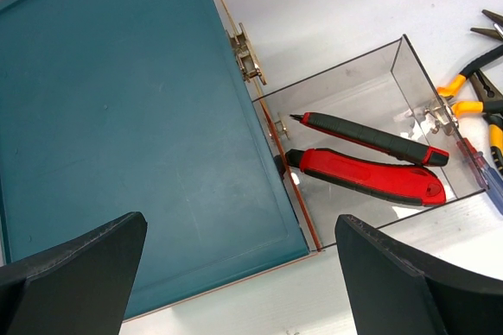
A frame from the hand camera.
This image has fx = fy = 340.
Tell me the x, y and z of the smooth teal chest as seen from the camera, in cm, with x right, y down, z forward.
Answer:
(-11.5, -5.3, 27.3)
